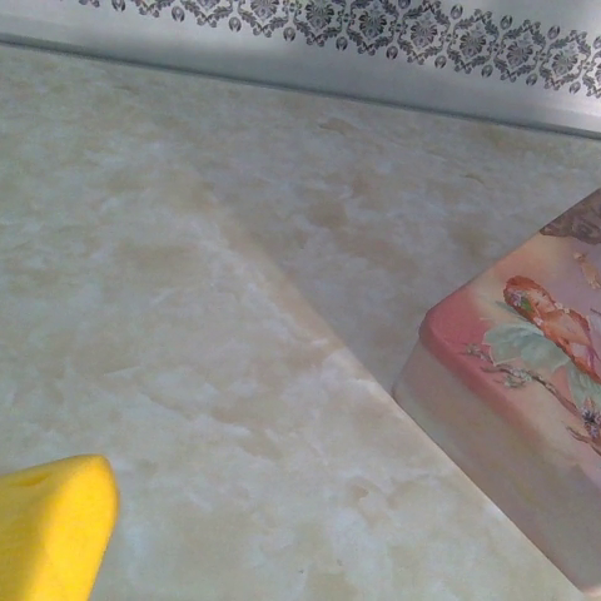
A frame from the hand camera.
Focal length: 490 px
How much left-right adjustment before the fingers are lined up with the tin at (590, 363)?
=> 13.0 cm to the right.
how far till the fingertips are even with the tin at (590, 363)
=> 16.8 cm.
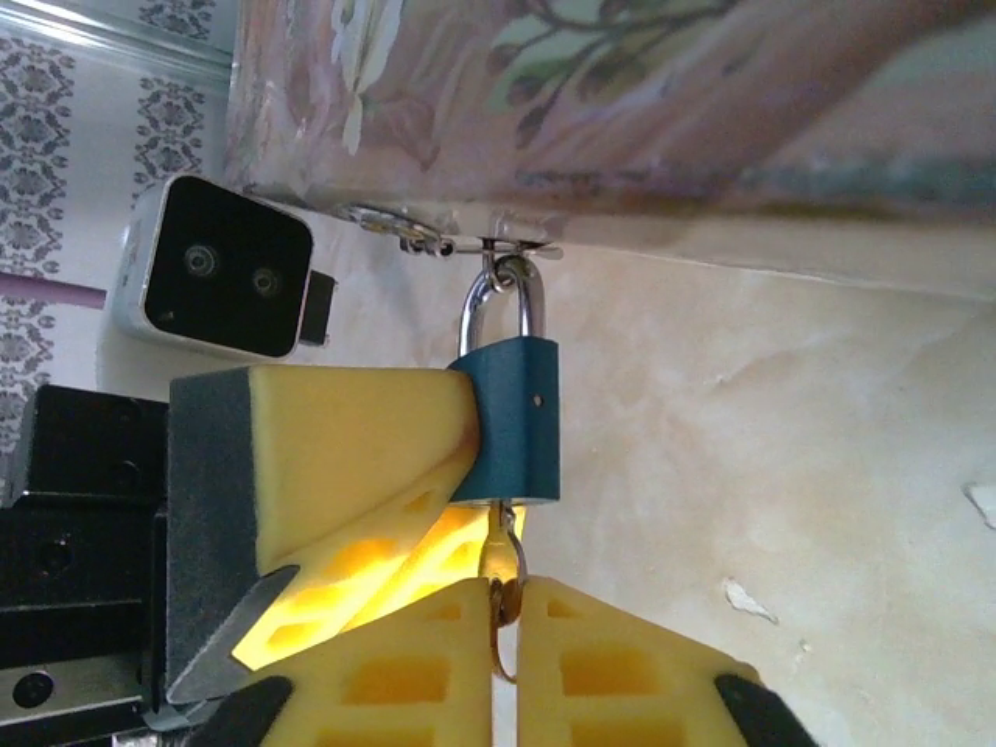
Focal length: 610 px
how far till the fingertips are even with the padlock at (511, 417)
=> 1.4 cm.
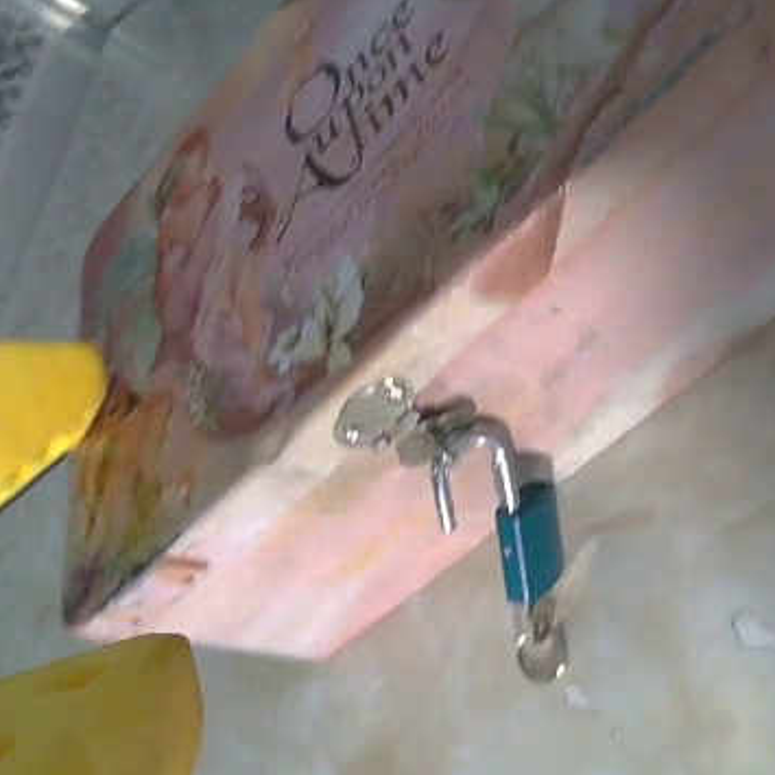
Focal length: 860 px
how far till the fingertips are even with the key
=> 10.7 cm.
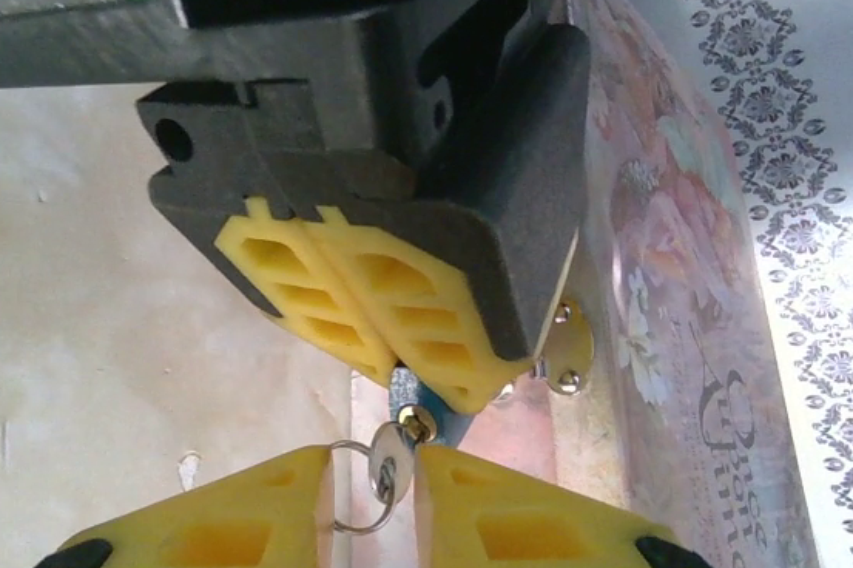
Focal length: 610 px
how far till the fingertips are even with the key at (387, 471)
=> 1.6 cm.
